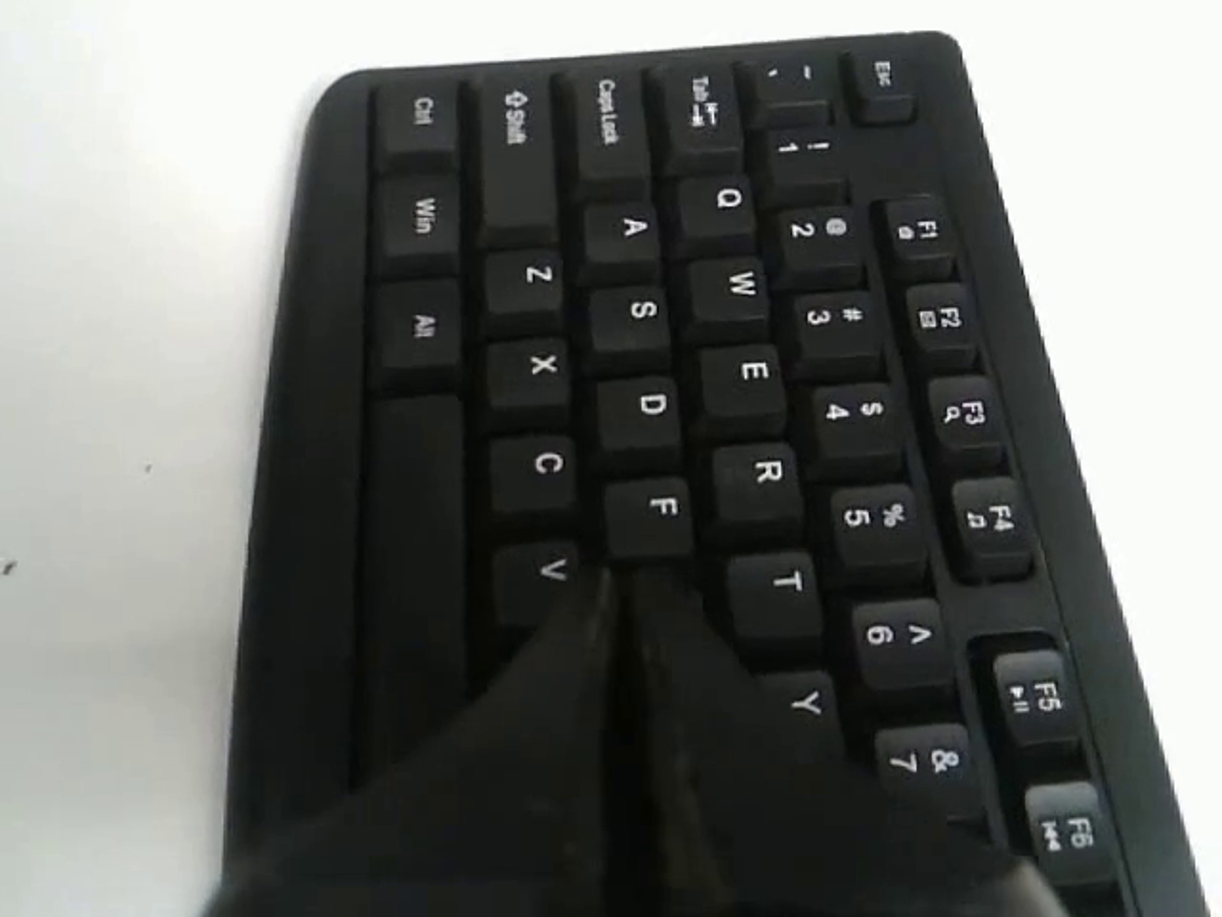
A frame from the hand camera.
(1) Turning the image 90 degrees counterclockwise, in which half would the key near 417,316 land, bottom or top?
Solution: bottom
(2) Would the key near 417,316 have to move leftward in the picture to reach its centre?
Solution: no
